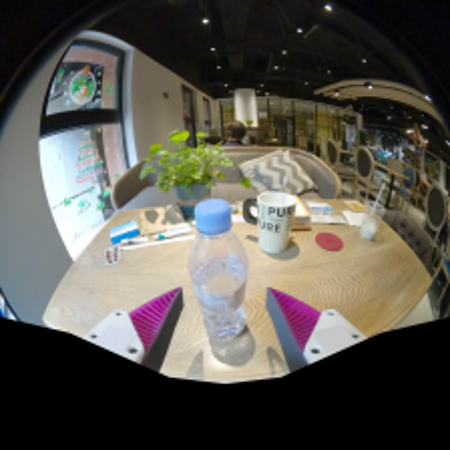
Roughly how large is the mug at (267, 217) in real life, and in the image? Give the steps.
True size ~ 13.8 cm
Opposite edges: (264, 249), (271, 194)
Size in pixels = sqrt((271 - 264)**2 + (249 - 194)**2) = 55 px
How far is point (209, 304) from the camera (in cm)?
16.5
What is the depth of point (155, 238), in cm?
50.0
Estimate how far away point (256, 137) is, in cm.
446.1
